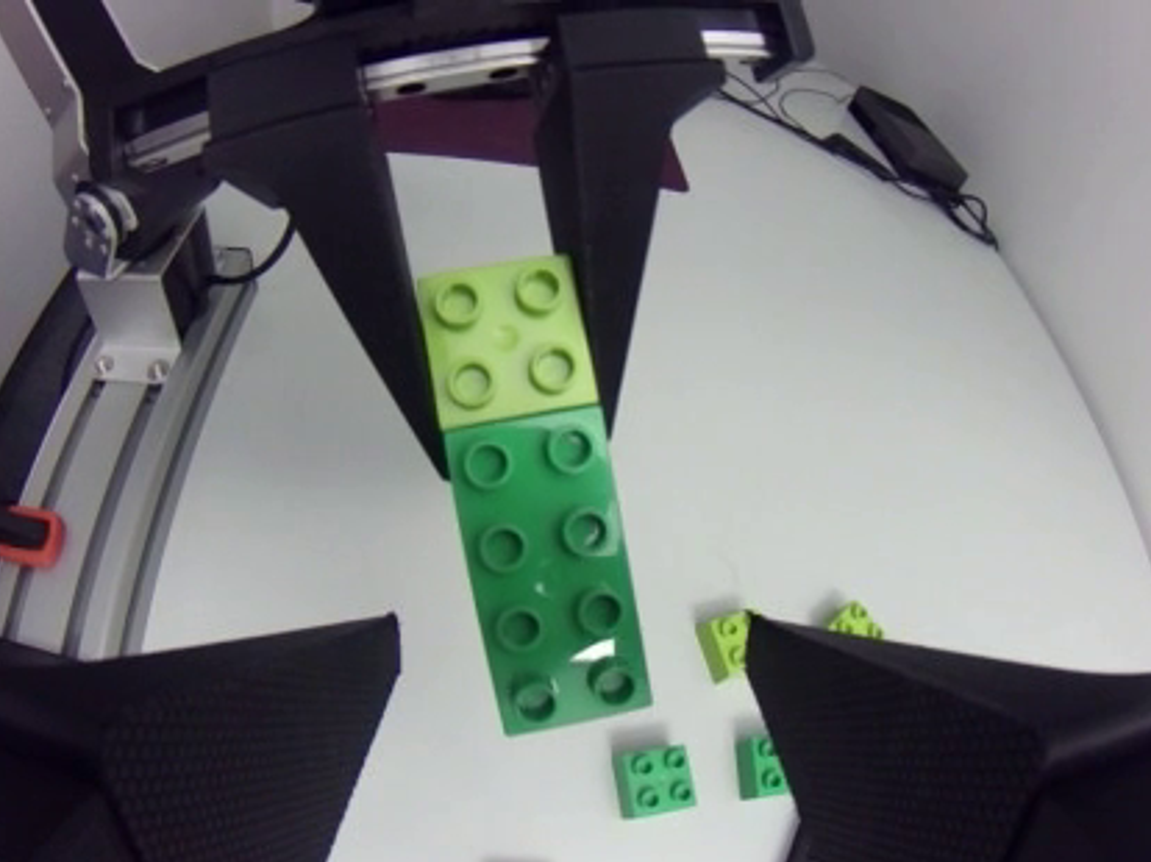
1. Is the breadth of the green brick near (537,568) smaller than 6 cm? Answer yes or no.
yes
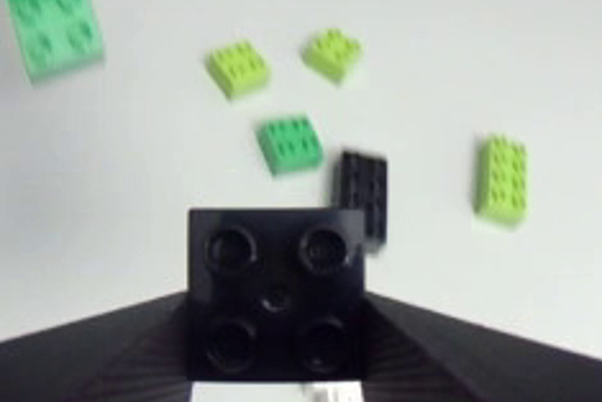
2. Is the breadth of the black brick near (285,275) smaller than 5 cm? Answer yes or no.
yes
